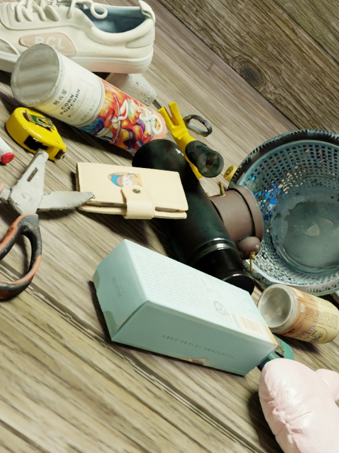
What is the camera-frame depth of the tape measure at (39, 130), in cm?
61.2
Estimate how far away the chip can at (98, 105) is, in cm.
71.5
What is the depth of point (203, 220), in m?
0.655
